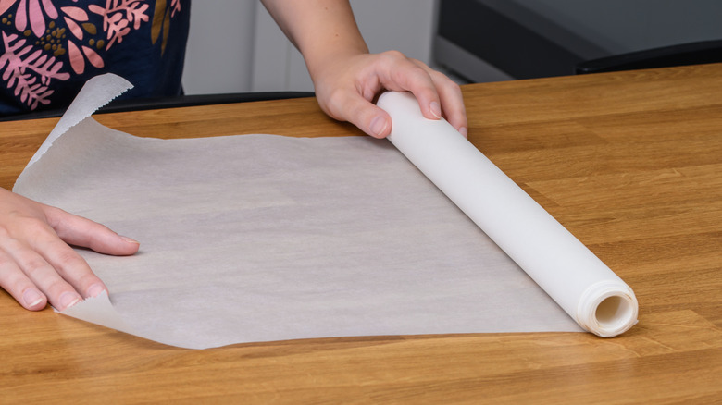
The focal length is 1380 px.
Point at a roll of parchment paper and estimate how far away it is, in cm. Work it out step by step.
Location: (513, 220)
Edge pixels: (381, 96), (629, 327)
Span in the image = √((629 - 381)² + (327 - 96)²) = 339 px
Real span ≈ 31.0 cm
Depth = focal length × real span / span in the image = 1380 × 31.0 / 339 = 126.2 cm
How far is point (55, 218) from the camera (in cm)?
122.8
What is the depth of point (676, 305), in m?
1.194
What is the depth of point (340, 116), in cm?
153.8
